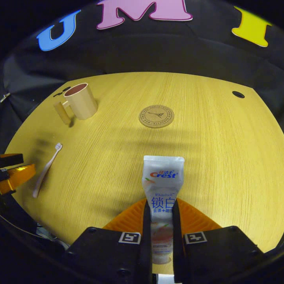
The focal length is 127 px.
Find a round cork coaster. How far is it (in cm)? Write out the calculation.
Location: (156, 116)
Edges: (139, 116), (173, 116)
Size in the image = 173 - 139 = 34 px
Physical size ≈ 9.2 cm
Distance from the camera = focal length × physical size / size in the image = 127 × 9.2 / 34 = 34.4 cm
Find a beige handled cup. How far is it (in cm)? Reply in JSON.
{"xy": [81, 101], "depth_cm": 28.3}
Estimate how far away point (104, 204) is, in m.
0.20
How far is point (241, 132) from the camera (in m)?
0.28
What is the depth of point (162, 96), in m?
0.38
